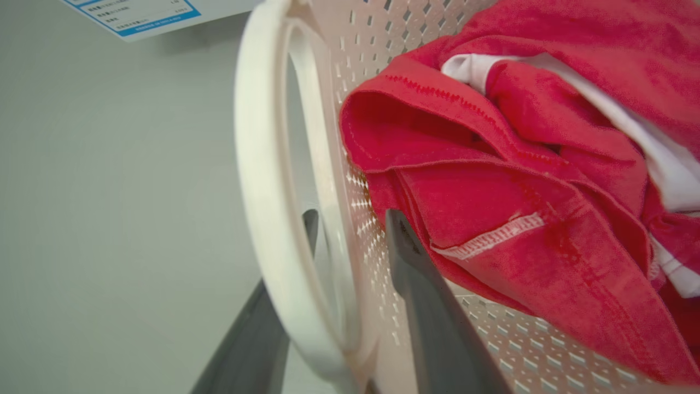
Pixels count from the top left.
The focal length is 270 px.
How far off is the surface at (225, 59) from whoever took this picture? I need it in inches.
9.0
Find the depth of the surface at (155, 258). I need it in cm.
22.9
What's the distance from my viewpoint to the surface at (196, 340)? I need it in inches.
8.9
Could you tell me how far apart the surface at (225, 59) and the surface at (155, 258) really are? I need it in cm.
18.4
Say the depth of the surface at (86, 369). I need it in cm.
22.9
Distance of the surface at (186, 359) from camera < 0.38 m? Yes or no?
yes
